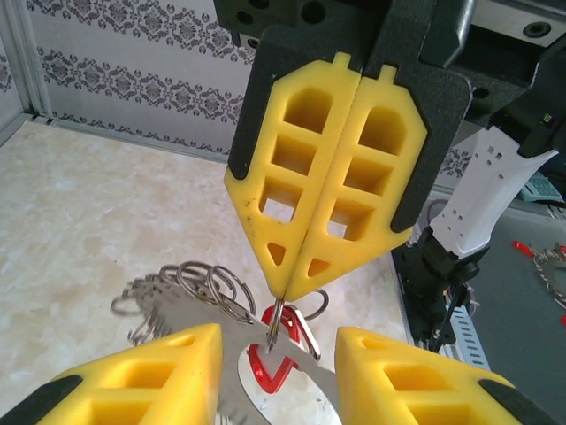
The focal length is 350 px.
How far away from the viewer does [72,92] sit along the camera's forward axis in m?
0.707

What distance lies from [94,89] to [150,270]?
435mm

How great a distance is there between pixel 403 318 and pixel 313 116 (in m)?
0.528

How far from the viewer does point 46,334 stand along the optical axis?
0.408 metres

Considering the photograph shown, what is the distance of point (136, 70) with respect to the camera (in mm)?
672

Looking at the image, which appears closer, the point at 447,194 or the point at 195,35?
the point at 195,35

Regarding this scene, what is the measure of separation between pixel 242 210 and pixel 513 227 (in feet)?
2.931

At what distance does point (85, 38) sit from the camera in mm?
633

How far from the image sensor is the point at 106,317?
43.9 cm

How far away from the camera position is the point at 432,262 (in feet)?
1.713

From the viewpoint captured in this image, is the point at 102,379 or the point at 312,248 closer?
the point at 102,379

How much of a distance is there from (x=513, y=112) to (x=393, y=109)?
1.084 ft

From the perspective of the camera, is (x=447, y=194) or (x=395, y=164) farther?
(x=447, y=194)

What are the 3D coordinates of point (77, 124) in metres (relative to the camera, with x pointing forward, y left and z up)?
(0.738, 0.427, 0.195)

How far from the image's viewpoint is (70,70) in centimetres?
67.6

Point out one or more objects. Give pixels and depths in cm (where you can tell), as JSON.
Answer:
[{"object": "desk", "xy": [80, 221], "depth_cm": 52.7}, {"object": "key", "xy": [270, 367]}]

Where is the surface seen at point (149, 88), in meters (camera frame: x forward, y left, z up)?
(0.699, 0.257, 0.255)

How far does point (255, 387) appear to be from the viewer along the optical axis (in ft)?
1.388
